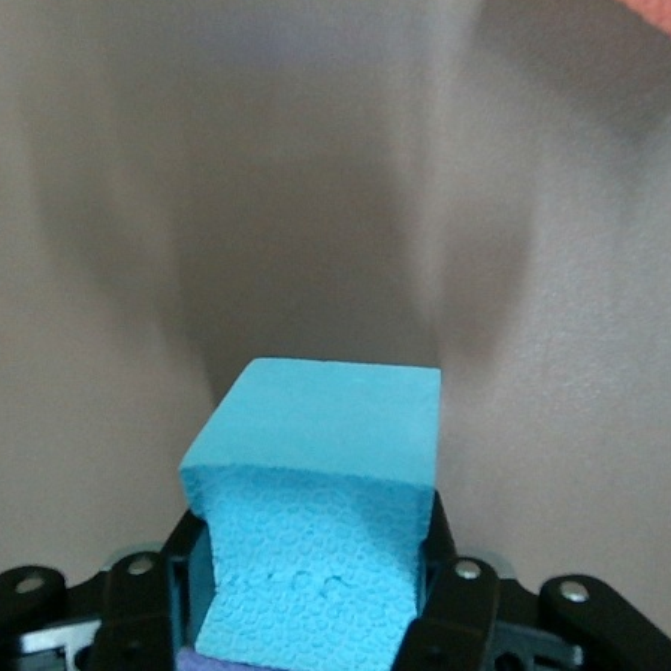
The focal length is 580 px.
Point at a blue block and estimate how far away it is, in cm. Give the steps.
Pixel: (307, 472)
Endpoints: (192, 509), (428, 523)
Size in the image = sqrt((428 - 192)**2 + (523 - 509)**2) = 236 px
Physical size ~ 5.3 cm
Distance from the camera = focal length * physical size / size in the image = 580 * 5.3 / 236 = 13.0 cm
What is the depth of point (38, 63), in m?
0.166
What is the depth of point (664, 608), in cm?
19.0
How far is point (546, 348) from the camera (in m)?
0.169
